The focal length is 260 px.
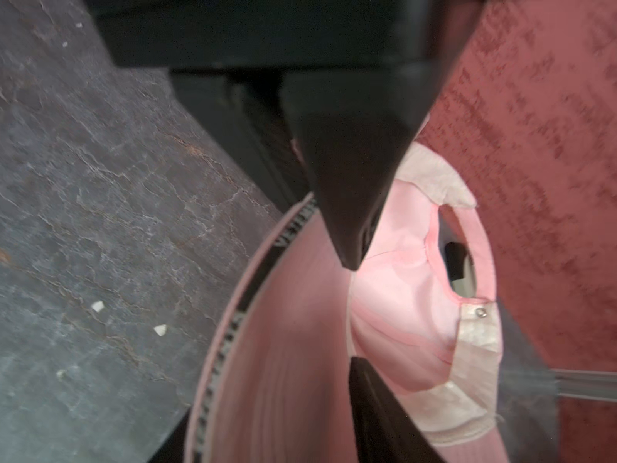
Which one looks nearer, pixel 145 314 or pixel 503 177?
pixel 145 314

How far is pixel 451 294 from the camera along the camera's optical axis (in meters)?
0.250

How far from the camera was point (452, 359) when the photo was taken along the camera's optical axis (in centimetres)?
24.0

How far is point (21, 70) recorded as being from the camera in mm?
202

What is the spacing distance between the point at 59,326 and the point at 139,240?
7.6 centimetres

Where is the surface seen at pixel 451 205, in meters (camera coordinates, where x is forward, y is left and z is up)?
(0.214, -0.112, 0.020)

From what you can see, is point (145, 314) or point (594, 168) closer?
point (145, 314)

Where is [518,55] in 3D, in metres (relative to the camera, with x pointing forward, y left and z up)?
(0.378, -0.292, 0.229)

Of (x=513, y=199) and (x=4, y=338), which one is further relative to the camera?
(x=513, y=199)

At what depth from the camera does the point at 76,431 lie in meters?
0.164

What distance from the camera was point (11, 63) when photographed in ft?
0.655

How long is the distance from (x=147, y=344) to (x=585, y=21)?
0.579m

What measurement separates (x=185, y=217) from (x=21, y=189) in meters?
0.118

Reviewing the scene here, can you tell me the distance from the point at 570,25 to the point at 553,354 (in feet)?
1.900

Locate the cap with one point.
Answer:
(398, 305)

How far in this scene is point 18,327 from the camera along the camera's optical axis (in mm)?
162

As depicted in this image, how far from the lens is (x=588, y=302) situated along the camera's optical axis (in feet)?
1.649

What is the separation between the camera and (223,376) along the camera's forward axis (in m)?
0.050
